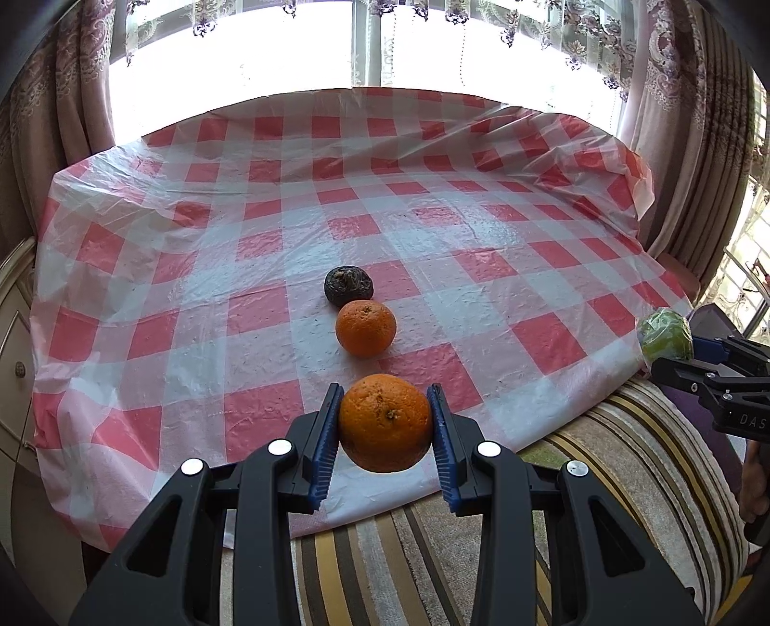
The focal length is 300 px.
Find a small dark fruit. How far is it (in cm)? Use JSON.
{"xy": [346, 283], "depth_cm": 23.6}
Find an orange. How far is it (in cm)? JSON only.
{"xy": [386, 422], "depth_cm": 9.3}
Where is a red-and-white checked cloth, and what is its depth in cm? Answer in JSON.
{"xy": [183, 318], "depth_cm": 23.1}
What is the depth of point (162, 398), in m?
0.17
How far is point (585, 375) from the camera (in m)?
0.19
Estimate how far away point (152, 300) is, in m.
0.25
